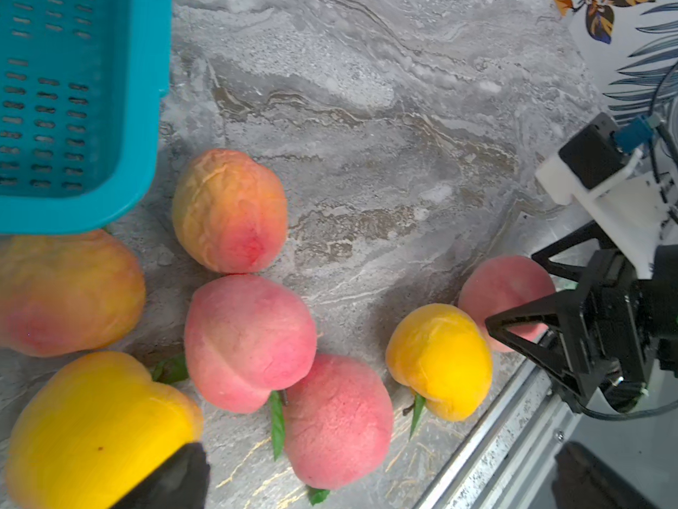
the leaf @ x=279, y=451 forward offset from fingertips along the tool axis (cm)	8.4
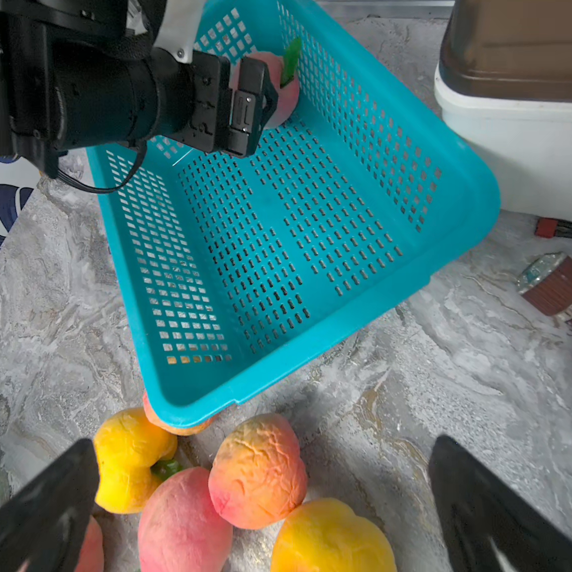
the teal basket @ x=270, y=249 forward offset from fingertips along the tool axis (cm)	26.4
